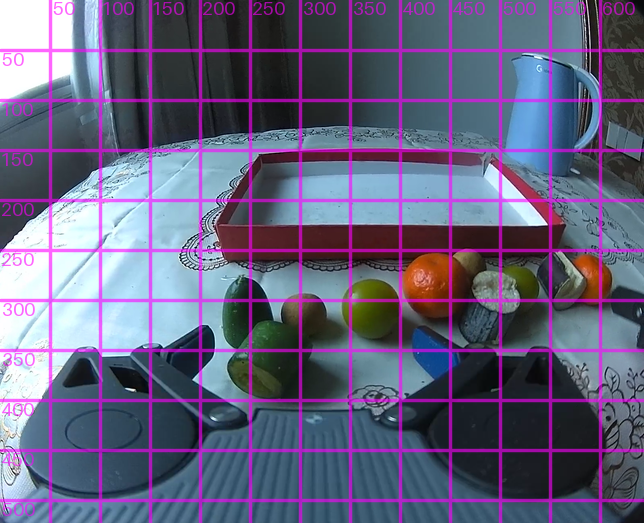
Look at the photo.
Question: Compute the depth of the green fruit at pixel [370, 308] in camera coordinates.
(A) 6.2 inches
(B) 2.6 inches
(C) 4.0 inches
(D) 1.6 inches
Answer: A

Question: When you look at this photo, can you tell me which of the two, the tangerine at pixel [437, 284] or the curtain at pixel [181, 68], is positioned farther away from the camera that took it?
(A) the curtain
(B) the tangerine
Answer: A

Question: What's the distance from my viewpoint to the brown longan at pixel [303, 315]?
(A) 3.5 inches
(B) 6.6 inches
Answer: B

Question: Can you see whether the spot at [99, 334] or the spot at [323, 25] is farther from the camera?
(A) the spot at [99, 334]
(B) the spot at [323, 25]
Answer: B

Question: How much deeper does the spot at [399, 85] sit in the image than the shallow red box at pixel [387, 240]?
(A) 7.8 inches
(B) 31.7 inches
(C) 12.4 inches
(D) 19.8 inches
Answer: B

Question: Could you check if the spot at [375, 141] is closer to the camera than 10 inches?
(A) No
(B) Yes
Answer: A

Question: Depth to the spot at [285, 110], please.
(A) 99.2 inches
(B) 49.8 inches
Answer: B

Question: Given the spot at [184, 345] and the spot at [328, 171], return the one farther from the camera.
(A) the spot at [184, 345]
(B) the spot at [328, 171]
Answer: B

